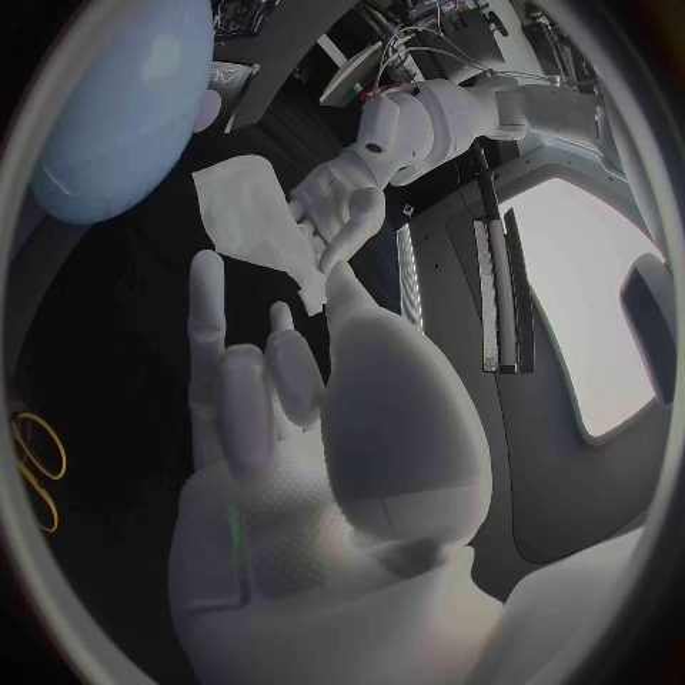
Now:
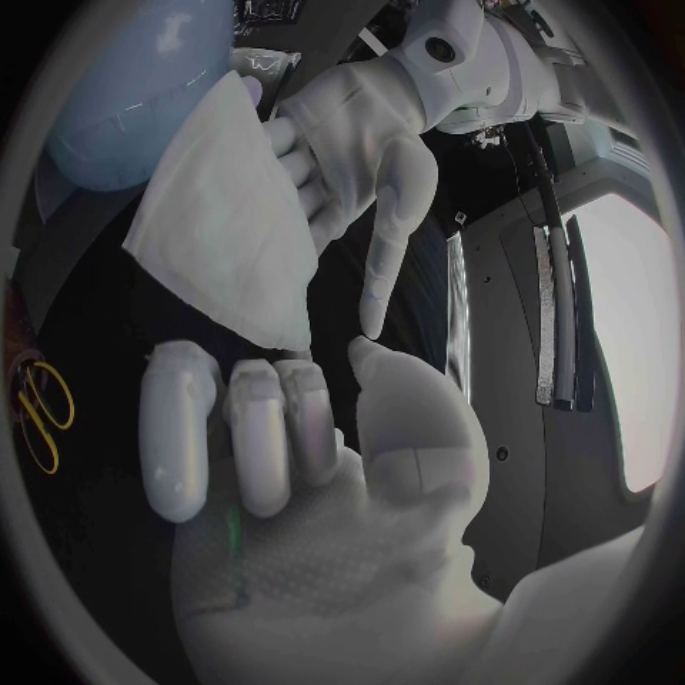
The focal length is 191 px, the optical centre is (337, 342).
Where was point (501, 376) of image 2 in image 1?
[455, 352]
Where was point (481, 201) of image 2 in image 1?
[428, 193]
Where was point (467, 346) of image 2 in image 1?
[420, 327]
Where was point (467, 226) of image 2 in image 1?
[414, 217]
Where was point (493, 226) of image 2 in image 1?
[439, 215]
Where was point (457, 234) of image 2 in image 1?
[405, 226]
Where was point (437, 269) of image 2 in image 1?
[387, 260]
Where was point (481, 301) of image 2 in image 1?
[431, 287]
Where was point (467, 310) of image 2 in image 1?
[418, 296]
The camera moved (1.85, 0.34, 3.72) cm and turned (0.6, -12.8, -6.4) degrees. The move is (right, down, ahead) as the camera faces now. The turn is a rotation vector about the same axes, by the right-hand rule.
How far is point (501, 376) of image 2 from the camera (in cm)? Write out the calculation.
In image 1: (455, 352)
Lens distortion: too large to triangulate
Depth by eye ≈ 108.5 cm
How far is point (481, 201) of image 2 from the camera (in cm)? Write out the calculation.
In image 1: (428, 193)
Lens distortion: too large to triangulate
Depth by eye ≈ 186.2 cm
